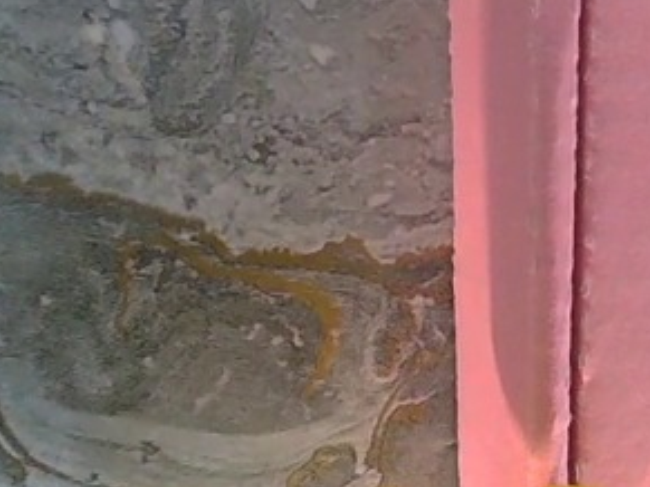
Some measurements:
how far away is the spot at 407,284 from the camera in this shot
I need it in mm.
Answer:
The camera sees the spot at 407,284 at a depth of 113 mm.
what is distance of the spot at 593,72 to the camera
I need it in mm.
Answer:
As far as I can tell, the spot at 593,72 is 85 mm from the camera.
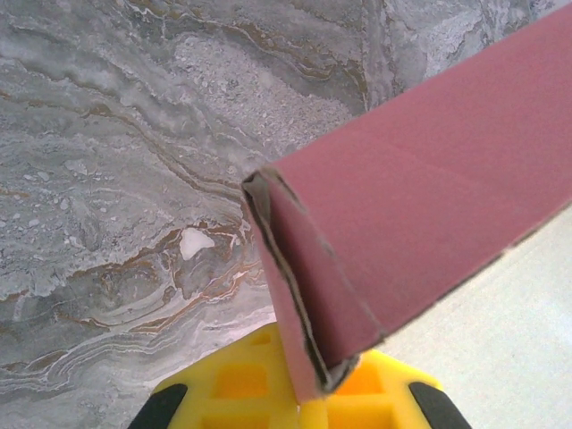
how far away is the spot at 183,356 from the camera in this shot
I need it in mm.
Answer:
The camera sees the spot at 183,356 at a depth of 210 mm.
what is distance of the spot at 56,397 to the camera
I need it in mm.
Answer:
As far as I can tell, the spot at 56,397 is 174 mm from the camera.
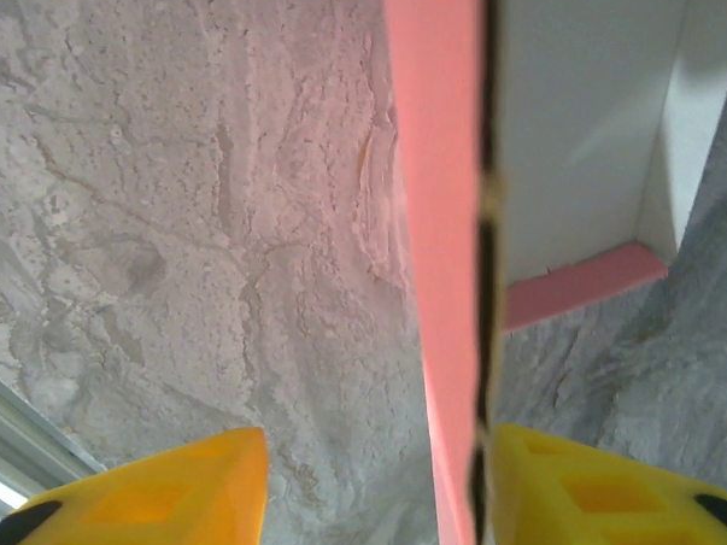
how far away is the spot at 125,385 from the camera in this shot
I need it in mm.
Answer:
The camera sees the spot at 125,385 at a depth of 224 mm.
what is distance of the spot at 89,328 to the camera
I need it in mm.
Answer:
As far as I can tell, the spot at 89,328 is 203 mm from the camera.
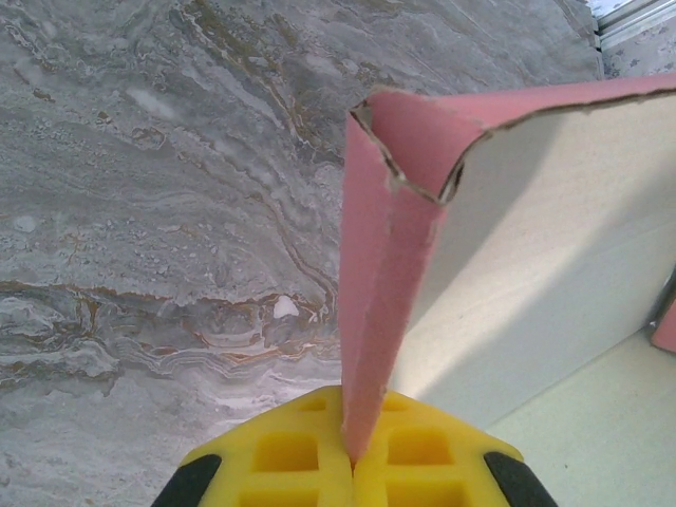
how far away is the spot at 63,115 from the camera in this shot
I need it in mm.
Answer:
The camera sees the spot at 63,115 at a depth of 264 mm.
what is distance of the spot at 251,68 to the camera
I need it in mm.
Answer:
As far as I can tell, the spot at 251,68 is 337 mm from the camera.
